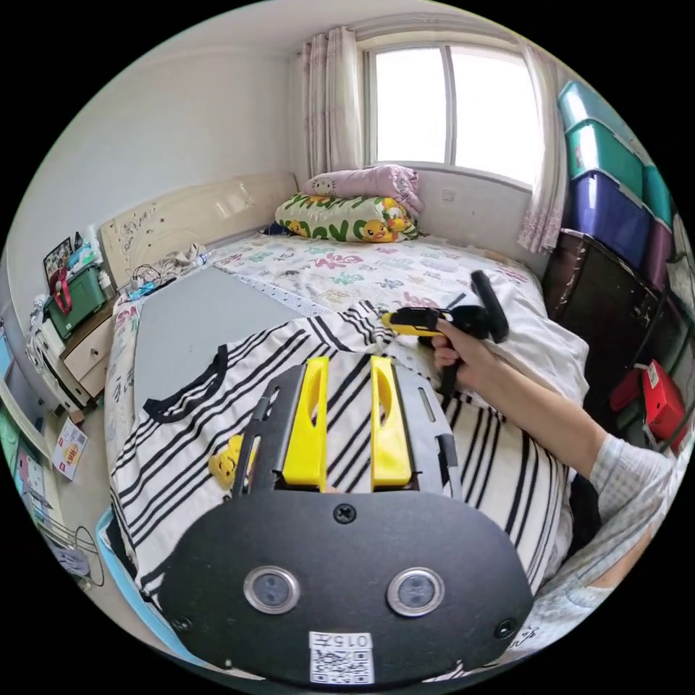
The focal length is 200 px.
farther target (the grey board at (195, 318), the patterned bed cover at (376, 268))	patterned bed cover
the surface at (407, 239)/the surface at (378, 264) closer to camera	surface at (378, 264)
the surface at (386, 231) z distance from camera (centimetres)	140.0
depth reading for the surface at (177, 350) (centimetres)	54.0
